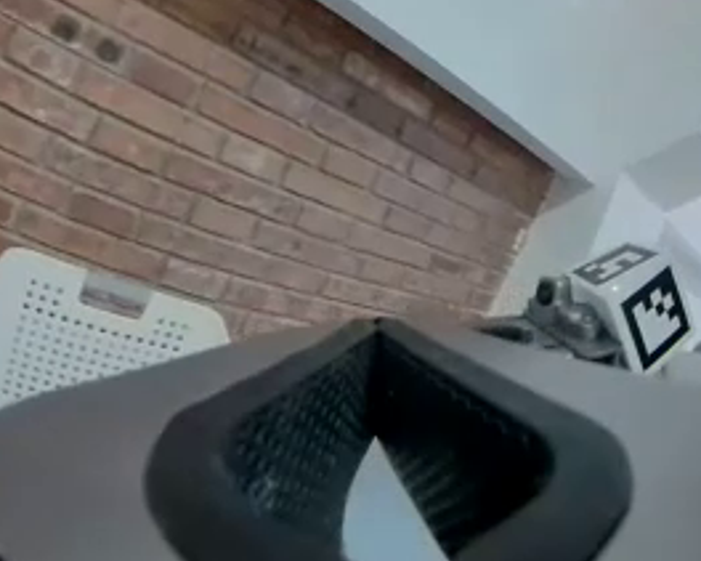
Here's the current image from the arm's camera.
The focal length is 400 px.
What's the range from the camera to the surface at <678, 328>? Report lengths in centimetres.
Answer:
23.0 centimetres
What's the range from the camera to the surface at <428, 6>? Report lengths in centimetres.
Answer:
50.6 centimetres
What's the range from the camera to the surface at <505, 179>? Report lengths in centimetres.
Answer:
94.4 centimetres
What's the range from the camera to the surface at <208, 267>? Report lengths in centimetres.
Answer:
71.1 centimetres
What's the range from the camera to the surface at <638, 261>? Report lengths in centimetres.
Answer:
24.5 centimetres
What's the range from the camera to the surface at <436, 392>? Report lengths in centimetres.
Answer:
9.5 centimetres
